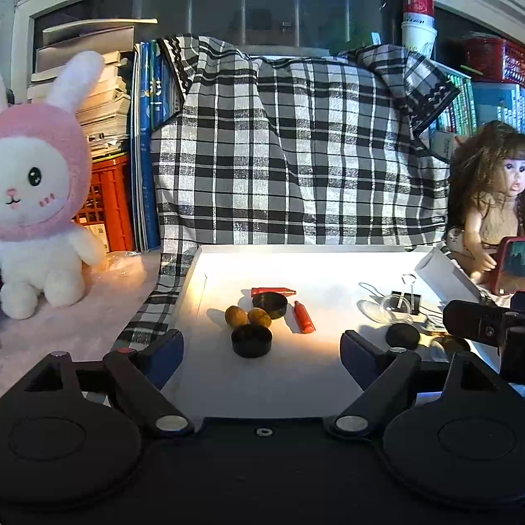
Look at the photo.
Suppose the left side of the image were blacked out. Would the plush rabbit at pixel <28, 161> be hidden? yes
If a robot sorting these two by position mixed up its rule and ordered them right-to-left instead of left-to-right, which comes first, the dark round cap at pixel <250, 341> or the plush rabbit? the dark round cap
